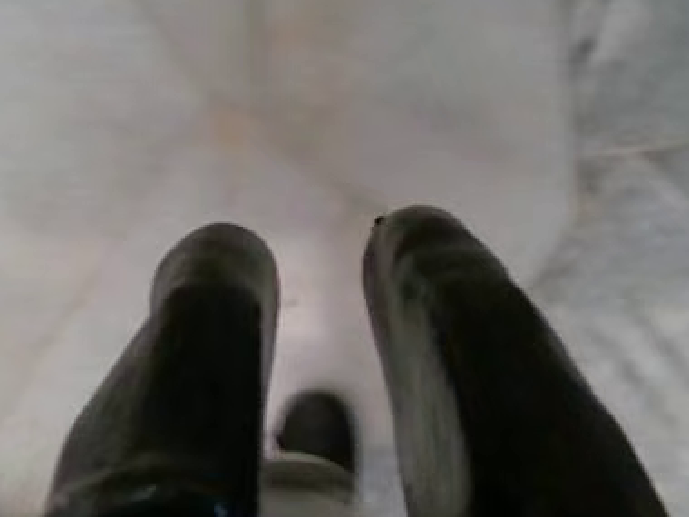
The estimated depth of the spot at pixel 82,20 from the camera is 64.4 centimetres.
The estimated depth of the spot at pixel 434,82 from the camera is 64.4 centimetres.
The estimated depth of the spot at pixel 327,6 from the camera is 64.5 centimetres.
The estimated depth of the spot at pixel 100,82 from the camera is 64.1 centimetres.
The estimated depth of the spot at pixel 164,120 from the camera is 63.9 centimetres.
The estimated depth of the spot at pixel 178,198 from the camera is 63.5 centimetres.
